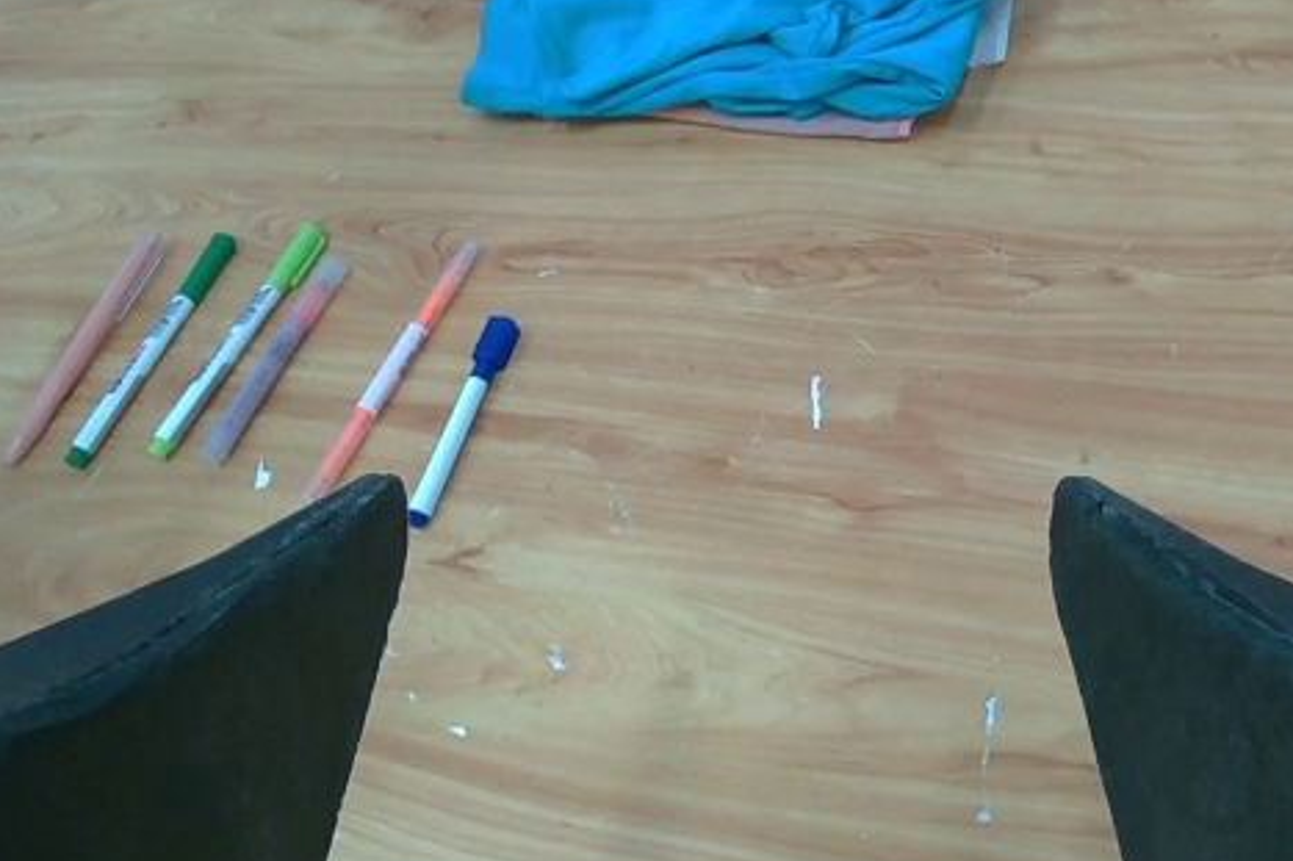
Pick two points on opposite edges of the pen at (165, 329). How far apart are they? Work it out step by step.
Physical size: about 14.0 cm
Edges: (73, 463), (230, 235)
Apparent size = sqrt((230 - 73)^2 + (463 - 235)^2) = 277 px
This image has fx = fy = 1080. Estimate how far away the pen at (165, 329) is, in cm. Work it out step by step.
Depth = focal length * physical size / apparent size = 1080 * 14.0 / 277 = 54.6 cm
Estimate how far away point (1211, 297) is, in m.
0.43
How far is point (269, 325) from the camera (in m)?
0.54
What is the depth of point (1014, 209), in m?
0.48
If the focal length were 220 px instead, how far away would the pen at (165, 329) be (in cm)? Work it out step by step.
Depth = focal length * physical size / apparent size = 220 * 14.0 / 277 = 11.1 cm
